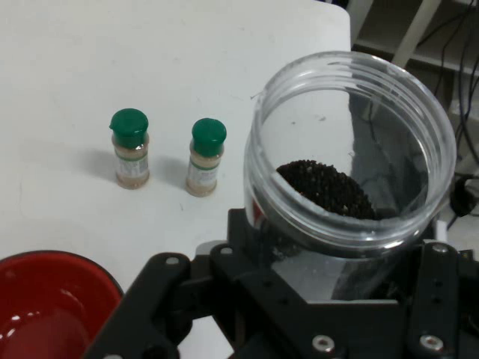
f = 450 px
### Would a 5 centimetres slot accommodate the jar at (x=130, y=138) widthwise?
yes

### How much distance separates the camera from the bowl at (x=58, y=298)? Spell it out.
forty-two centimetres

